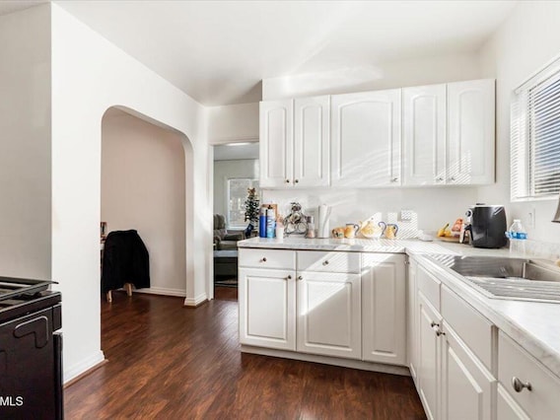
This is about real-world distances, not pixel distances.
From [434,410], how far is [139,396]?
5.53 feet

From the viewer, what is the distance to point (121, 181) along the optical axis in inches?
171

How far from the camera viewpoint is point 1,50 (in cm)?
206

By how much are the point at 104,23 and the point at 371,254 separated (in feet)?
8.41

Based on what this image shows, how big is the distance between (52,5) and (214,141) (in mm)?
2207

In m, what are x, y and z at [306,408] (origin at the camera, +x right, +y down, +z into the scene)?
(0.15, 1.18, 1.83)

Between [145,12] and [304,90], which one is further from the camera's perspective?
[304,90]

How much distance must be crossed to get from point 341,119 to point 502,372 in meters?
2.21

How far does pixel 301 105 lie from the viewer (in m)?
2.77

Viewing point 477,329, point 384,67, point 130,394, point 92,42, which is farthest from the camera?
point 384,67

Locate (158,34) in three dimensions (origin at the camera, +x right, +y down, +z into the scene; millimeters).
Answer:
(-951, -1371, 2342)

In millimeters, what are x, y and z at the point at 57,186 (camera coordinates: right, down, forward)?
(-1480, -154, 1969)

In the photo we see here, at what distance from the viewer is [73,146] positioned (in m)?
2.10

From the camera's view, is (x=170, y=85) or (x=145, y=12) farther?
(x=170, y=85)

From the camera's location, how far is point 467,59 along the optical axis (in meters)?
2.74

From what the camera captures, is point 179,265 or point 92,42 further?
point 179,265

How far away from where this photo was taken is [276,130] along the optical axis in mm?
2841

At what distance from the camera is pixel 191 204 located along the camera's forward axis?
3743 mm

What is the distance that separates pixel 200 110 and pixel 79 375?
3.06 metres

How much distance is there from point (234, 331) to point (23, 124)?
7.84 feet

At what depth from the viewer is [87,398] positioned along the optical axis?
1.86m

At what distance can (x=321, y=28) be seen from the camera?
2326 millimetres

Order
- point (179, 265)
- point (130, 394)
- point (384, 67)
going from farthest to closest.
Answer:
point (179, 265) > point (384, 67) > point (130, 394)
